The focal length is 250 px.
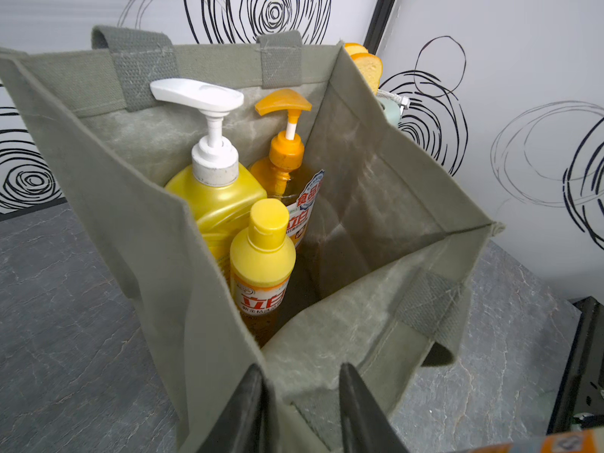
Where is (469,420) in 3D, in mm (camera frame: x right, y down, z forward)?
(232, 251, 349)

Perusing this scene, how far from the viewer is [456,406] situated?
0.356m

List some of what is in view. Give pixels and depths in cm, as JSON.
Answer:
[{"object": "yellow white-pump bottle", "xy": [214, 196], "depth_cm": 20.2}, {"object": "amber orange-pump bottle", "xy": [285, 164], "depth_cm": 26.3}, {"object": "small orange yellow-capped bottle", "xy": [261, 259], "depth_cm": 19.0}]

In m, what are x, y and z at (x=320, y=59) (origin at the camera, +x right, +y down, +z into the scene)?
(0.017, -0.145, 0.236)

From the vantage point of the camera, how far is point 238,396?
2.96 inches

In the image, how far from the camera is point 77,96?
13.6 centimetres

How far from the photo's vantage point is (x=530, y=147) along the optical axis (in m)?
0.531

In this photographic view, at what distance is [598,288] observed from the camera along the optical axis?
0.530 metres

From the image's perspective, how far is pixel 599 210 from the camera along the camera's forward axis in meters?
0.488

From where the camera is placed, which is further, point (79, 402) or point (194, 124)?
point (79, 402)

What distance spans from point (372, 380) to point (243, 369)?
0.099 m

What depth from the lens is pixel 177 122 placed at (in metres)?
0.186

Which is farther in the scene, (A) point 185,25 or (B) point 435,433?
(A) point 185,25

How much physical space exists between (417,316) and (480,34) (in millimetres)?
631

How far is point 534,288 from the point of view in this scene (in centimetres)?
52.8

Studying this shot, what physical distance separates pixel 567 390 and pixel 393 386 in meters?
0.471

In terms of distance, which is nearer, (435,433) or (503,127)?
(435,433)

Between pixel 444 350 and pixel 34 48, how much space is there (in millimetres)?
554
